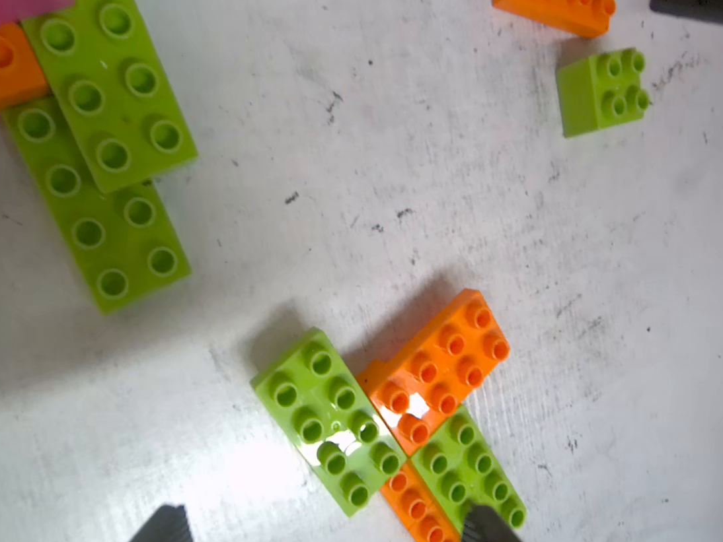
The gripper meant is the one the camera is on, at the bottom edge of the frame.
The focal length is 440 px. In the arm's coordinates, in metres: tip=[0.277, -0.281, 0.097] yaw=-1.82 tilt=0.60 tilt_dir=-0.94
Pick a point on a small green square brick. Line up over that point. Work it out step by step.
Small green square brick: pixel (309, 390)
Going straight down, the gripper lands at: (240, 413)
Error right in the picture ~ 0.021 m
Error up in the picture ~ 0.011 m
Picture right, in the arm's axes = (cos(yaw), sin(yaw)) = (cos(-1.82), sin(-1.82)) = (-0.247, -0.969)
Picture up, in the arm's axes = (-sin(yaw), cos(yaw)) = (0.969, -0.247)
Move = error right * picture right + error up * picture up = 0.021 * (-0.247, -0.969) + 0.011 * (0.969, -0.247) = (0.005, -0.023) m
New position = tip + move = (0.277, -0.281) + (0.005, -0.023) = (0.282, -0.304) m
Length of the move = sqrt(0.005**2 + (-0.023)**2) = 0.024 m
Lined up to begin with (within 0.02 m)? 0.024 >= 0.02, so no
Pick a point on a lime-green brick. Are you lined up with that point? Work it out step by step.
Lime-green brick: pixel (115, 228)
Going straight down, the gripper lands at: (240, 413)
Error right in the picture ~ -0.042 m
Error up in the picture ~ 0.065 m
Picture right, in the arm's axes = (cos(yaw), sin(yaw)) = (cos(-1.82), sin(-1.82)) = (-0.247, -0.969)
Picture up, in the arm's axes = (-sin(yaw), cos(yaw)) = (0.969, -0.247)
Move = error right * picture right + error up * picture up = -0.042 * (-0.247, -0.969) + 0.065 * (0.969, -0.247) = (0.073, 0.025) m
New position = tip + move = (0.277, -0.281) + (0.073, 0.025) = (0.350, -0.256) m
Length of the move = sqrt(0.073**2 + 0.025**2) = 0.077 m
Lined up (within 0.02 m)? 0.077 >= 0.02, so no
